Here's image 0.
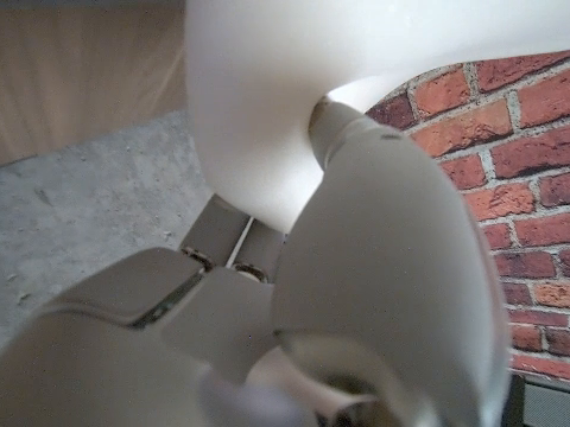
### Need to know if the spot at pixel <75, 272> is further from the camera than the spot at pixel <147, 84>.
Yes

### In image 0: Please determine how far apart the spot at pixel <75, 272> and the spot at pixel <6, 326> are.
2.6 inches

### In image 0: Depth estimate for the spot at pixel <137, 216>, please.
14.7 inches

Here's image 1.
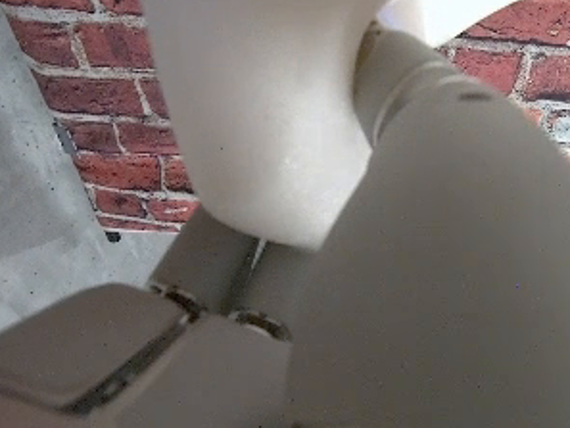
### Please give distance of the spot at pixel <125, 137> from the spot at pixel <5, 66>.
7.2 inches

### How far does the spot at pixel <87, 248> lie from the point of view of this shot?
35.8 inches

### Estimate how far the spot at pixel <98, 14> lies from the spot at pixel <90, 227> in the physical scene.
17.3 inches

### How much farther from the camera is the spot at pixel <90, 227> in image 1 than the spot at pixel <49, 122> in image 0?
27.4 inches

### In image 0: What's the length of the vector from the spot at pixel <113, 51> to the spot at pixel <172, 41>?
1.6 inches

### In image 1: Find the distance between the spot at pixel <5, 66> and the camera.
28.3 inches

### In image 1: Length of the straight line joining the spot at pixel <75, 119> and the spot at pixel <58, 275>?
10.9 inches

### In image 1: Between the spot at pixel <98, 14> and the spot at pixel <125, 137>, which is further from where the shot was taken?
The spot at pixel <125, 137>

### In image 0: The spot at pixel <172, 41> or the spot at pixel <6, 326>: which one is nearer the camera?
The spot at pixel <172, 41>

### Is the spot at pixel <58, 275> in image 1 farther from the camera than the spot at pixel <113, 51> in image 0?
Yes

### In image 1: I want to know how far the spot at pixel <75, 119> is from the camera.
28.1 inches

